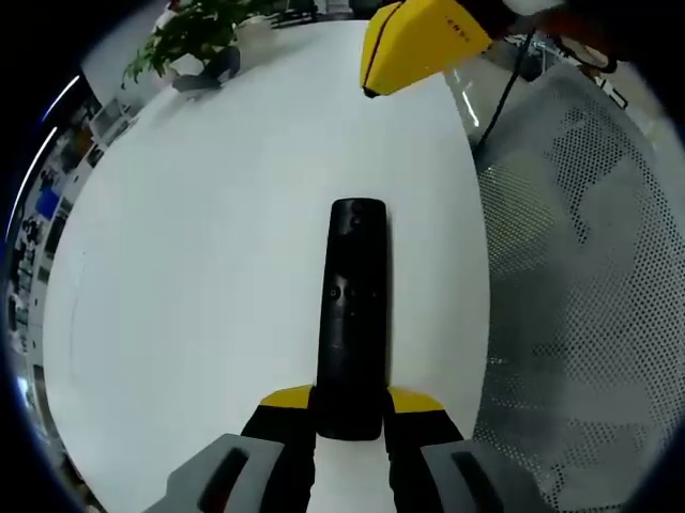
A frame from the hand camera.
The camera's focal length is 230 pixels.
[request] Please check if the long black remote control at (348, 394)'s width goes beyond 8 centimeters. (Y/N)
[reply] N
